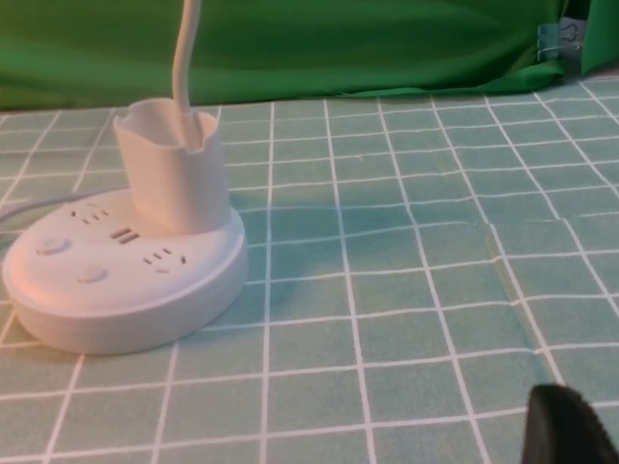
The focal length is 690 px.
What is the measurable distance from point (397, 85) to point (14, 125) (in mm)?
337

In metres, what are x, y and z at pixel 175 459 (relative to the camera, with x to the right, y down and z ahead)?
(-0.059, 0.100, 0.305)

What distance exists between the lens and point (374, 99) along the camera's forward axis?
62.9 cm

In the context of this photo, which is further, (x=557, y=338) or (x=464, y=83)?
(x=464, y=83)

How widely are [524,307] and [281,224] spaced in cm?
16.8

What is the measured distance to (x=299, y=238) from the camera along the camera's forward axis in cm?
44.6

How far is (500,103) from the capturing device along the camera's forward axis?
1.999 ft

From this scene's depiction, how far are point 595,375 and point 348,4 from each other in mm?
395

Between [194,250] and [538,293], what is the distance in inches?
7.71

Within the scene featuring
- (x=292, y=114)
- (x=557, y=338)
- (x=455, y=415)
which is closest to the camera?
(x=455, y=415)

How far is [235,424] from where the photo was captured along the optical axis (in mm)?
320

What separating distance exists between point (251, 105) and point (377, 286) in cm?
28.8

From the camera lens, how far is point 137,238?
399 mm

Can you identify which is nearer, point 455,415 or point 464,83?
point 455,415

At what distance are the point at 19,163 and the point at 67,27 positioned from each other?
141 millimetres

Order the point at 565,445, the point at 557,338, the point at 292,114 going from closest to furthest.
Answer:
1. the point at 565,445
2. the point at 557,338
3. the point at 292,114

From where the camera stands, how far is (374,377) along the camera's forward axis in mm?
339

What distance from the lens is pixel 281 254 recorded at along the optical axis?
0.432 meters

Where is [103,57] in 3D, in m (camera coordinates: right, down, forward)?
(-0.182, -0.155, 0.631)

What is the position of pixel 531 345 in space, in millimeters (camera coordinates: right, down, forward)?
(116, 59, 352)

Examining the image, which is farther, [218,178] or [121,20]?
[121,20]

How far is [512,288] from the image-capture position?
1.286 feet

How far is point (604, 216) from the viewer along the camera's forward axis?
449 mm
